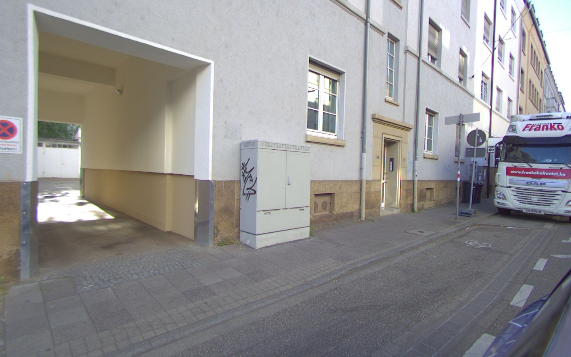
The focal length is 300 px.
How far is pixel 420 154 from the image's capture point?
36.5 ft

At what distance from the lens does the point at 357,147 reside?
816 cm

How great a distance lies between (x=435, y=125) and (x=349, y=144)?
672 cm

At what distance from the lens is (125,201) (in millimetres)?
8425

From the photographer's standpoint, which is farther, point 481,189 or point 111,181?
point 481,189

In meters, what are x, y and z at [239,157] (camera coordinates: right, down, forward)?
(-0.79, -0.32, 5.52)

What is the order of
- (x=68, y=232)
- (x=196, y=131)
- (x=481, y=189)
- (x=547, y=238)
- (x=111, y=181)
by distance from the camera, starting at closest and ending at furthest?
(x=196, y=131)
(x=68, y=232)
(x=547, y=238)
(x=111, y=181)
(x=481, y=189)

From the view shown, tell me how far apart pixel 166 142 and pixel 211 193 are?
6.39 ft

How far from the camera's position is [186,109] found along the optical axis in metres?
5.73

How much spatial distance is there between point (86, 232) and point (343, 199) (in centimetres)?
585

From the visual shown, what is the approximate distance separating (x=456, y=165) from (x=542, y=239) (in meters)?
7.41

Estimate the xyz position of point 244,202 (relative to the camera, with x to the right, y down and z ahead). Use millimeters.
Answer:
(-685, 475, 5400)

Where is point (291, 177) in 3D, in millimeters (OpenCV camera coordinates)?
(189, 45, 5624)

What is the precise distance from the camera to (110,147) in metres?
9.35

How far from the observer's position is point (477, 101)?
15978 mm

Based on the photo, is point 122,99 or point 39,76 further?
point 122,99

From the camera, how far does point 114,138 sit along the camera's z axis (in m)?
9.03

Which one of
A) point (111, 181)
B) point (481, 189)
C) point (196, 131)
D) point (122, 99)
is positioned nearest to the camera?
point (196, 131)

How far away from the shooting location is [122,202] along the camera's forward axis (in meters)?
8.64

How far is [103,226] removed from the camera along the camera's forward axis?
6.43m

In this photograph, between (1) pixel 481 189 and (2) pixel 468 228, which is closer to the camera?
(2) pixel 468 228

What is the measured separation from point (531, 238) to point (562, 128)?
517 cm

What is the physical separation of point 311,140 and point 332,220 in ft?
6.74
